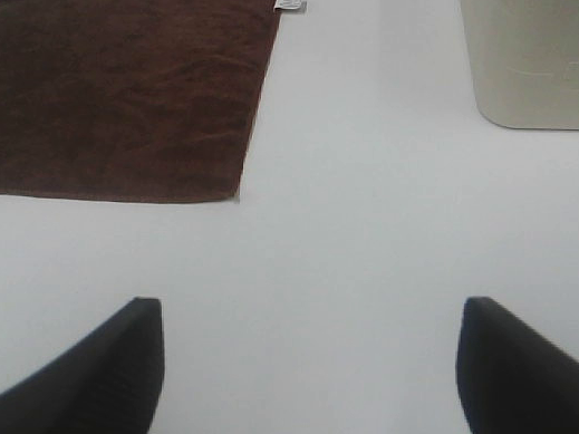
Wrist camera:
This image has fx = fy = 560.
### Where along the depth axis is the spot at pixel (31, 386), counting from the camera?
A. 8.5 cm
B. 15.0 cm
A

### Range to the spot at pixel (137, 208)?
A. 43.6 cm
B. 86.1 cm
C. 170.1 cm
D. 22.1 cm
A

### From the camera, how far is the spot at pixel (560, 235)?
A. 39.1 cm
B. 24.9 cm
C. 15.8 cm
D. 10.1 cm
A

### Guess how far the spot at pixel (2, 238) is from the lens.
A. 30.6 cm
B. 42.8 cm
C. 21.8 cm
D. 15.6 cm
B

### What's the camera depth reading for the spot at pixel (578, 396)?
A. 16.9 cm
B. 11.6 cm
C. 8.0 cm
C

### Estimate the distance from the camera to the spot at pixel (125, 132).
A. 48.1 cm
B. 6.8 cm
C. 13.0 cm
D. 25.0 cm
A

### If I'm looking through this camera, how far away is the spot at pixel (40, 259)?
A. 18.7 cm
B. 12.6 cm
C. 27.9 cm
D. 41.4 cm
D

### I'm wondering how far the spot at pixel (2, 238) is from the spot at pixel (578, 396).
A. 20.7 cm
B. 43.1 cm
B

